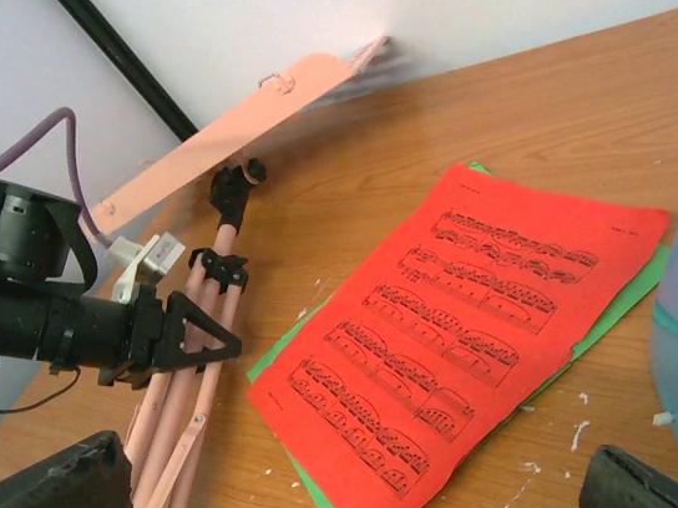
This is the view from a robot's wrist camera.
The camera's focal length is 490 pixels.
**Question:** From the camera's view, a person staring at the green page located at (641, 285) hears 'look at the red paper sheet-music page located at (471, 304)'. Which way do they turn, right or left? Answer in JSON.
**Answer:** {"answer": "left"}

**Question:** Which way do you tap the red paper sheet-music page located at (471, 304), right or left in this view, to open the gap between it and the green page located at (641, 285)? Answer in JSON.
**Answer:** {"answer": "left"}

